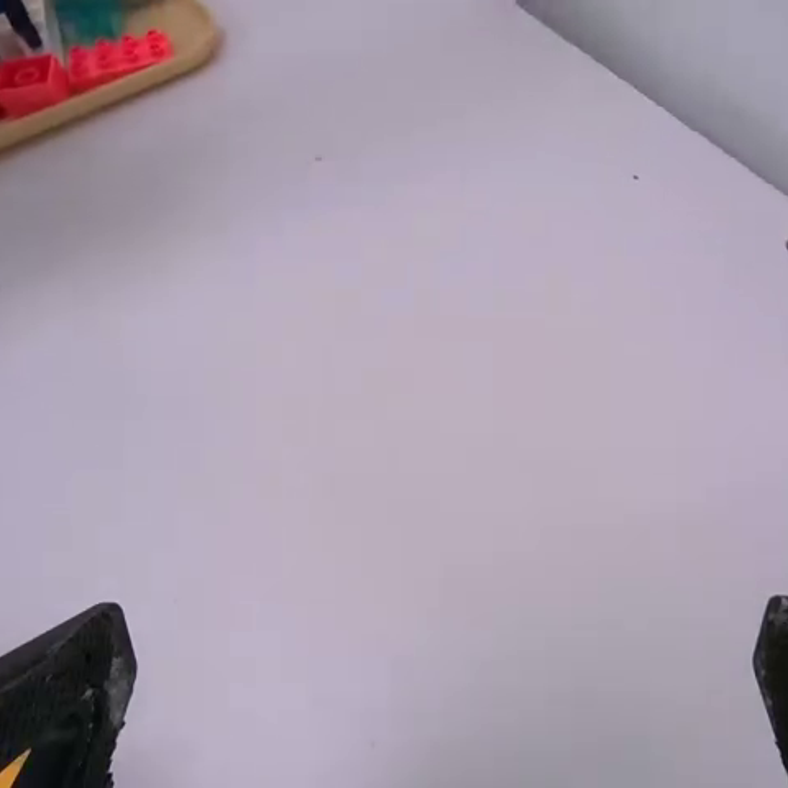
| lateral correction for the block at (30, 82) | left |
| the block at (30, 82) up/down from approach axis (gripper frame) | 78 millimetres up |
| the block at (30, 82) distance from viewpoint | 371 millimetres |
